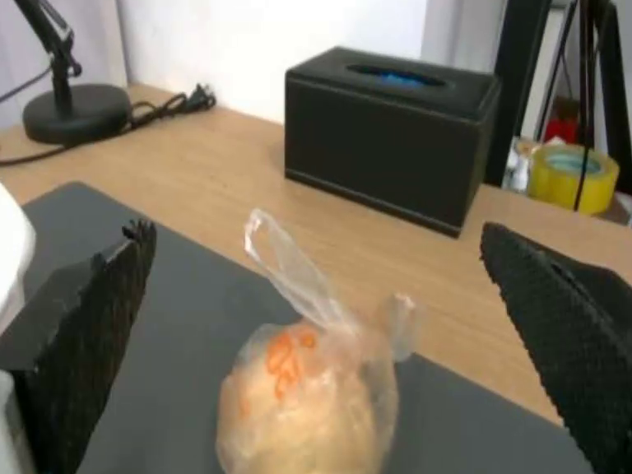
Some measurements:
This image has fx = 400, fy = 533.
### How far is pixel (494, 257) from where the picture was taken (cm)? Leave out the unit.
12.2

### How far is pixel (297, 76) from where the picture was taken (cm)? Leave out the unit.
42.2

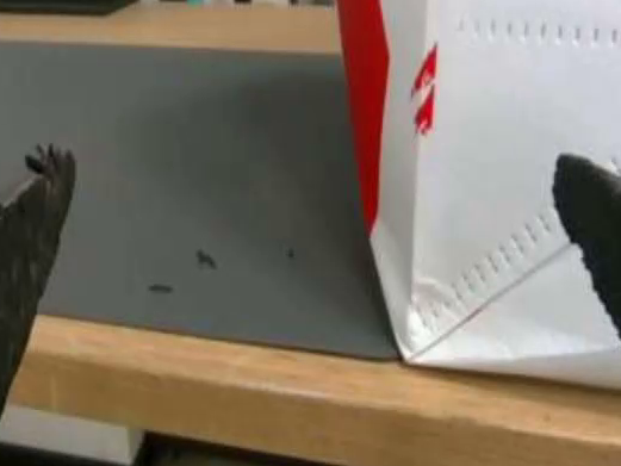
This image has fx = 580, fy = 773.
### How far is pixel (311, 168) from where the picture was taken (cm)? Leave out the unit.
38.8

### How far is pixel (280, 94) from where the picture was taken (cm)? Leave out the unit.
51.0

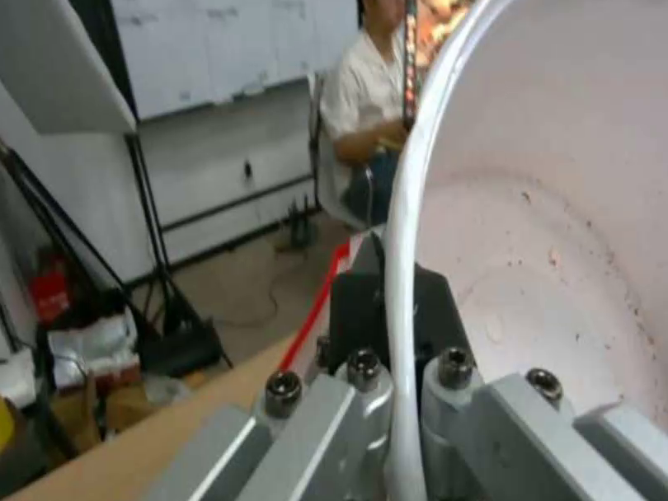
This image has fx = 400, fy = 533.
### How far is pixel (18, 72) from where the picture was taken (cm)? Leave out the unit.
135.6

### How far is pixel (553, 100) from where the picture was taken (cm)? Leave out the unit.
20.4

